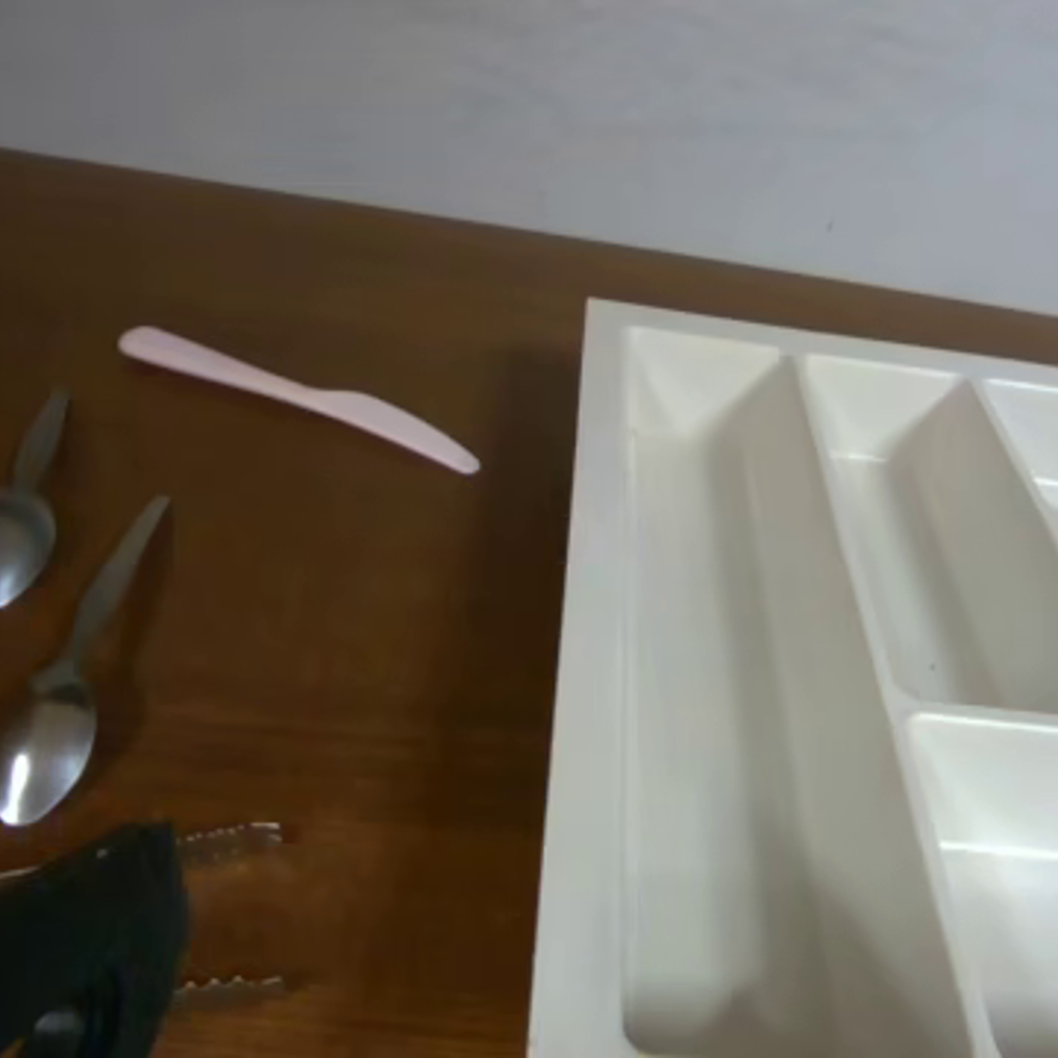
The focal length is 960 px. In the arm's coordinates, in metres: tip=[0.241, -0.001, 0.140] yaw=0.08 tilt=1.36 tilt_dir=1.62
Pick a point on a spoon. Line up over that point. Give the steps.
Spoon: pixel (33, 759)
Spot straight below the gripper: below the image
Offset right in the image ~ -0.139 m
Offset up in the image ~ 0.103 m
Image right, in the arm's axes = (cos(yaw), sin(yaw)) = (cos(0.08), sin(0.08)) = (0.997, 0.080)
Image up, in the arm's axes = (-sin(yaw), cos(yaw)) = (-0.080, 0.997)
Move = offset right * image right + offset up * image up = -0.139 * (0.997, 0.080) + 0.103 * (-0.080, 0.997) = (-0.147, 0.092) m
Target = tip + move = (0.241, -0.001) + (-0.147, 0.092) = (0.094, 0.091) m
Length of the move = sqrt((-0.147)**2 + 0.092**2) = 0.173 m
Lined up before moving (within 0.02 m)? 0.173 >= 0.02, so no
